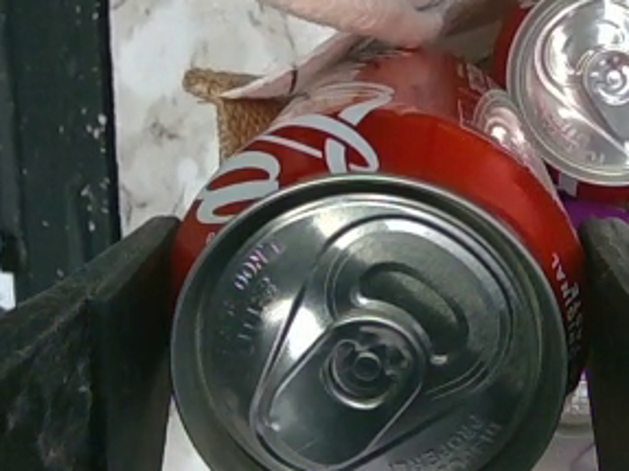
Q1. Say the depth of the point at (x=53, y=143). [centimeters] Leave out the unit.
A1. 38.3

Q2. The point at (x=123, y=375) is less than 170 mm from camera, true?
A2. yep

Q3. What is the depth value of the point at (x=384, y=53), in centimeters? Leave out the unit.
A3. 18.9

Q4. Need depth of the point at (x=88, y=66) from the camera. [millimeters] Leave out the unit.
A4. 374

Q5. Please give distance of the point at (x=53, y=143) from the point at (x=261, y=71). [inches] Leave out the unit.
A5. 3.9

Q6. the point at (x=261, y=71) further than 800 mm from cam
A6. nope

